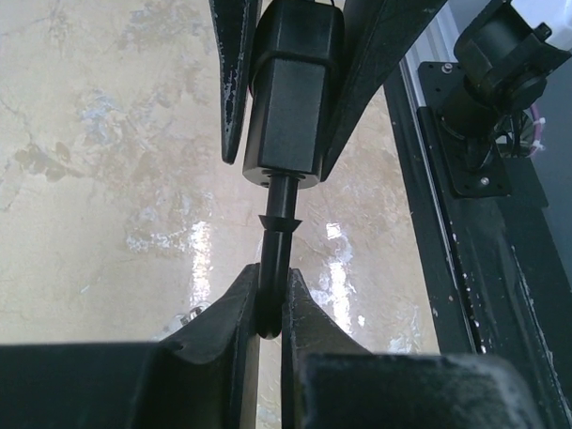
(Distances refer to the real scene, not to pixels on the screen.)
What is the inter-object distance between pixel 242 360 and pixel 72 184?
0.358 m

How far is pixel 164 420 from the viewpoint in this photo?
0.043m

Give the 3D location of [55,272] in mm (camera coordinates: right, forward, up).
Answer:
(-210, 334, -53)

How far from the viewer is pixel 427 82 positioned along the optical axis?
18.43 inches

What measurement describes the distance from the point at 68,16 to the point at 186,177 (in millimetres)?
288

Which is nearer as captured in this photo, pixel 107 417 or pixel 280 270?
pixel 107 417

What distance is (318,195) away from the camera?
394 millimetres

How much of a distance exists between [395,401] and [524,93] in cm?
38.7

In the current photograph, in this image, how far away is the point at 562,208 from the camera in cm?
40.6

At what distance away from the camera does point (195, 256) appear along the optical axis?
35.3 centimetres

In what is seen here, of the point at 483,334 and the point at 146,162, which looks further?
the point at 146,162

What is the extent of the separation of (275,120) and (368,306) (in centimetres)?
28.2

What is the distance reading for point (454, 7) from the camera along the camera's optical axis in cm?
54.9

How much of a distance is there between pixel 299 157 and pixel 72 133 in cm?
38.2

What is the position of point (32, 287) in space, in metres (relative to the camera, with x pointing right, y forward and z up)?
(-0.226, 0.327, -0.065)

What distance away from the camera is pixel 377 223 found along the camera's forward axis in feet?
1.269

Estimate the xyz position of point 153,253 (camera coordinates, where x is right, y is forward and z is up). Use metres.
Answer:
(-0.126, 0.350, -0.038)

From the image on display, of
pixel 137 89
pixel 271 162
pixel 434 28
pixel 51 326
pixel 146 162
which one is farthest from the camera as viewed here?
pixel 434 28

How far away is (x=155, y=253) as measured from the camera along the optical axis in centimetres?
35.0

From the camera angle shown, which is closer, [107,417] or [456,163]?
[107,417]

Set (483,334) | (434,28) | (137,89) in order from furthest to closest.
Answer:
1. (434,28)
2. (137,89)
3. (483,334)

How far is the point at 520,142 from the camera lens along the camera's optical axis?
0.440 m

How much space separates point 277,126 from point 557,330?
0.386 metres
